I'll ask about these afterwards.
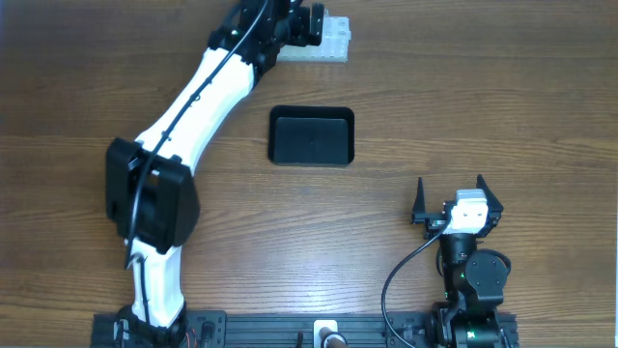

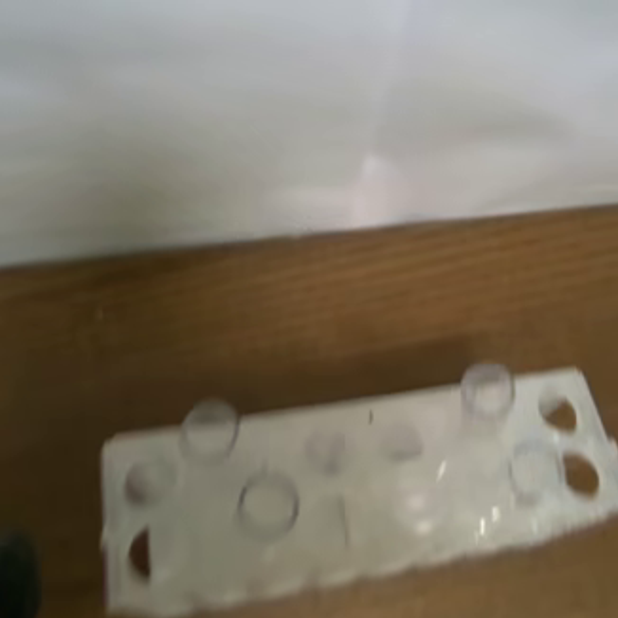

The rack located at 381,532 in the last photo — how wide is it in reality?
~60 millimetres
